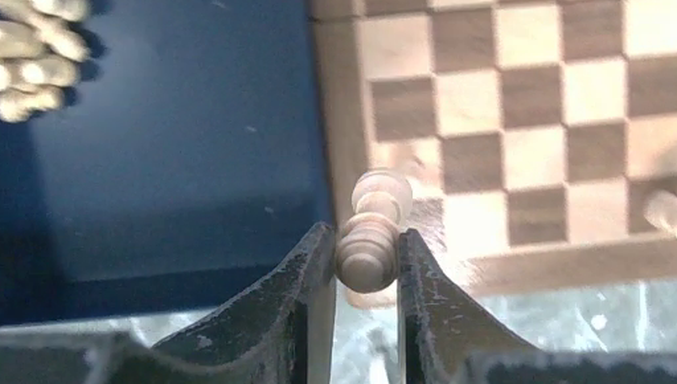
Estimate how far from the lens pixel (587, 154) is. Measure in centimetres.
27 centimeters
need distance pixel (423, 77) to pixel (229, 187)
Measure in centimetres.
12 centimeters
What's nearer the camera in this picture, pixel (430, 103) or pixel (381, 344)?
pixel (430, 103)
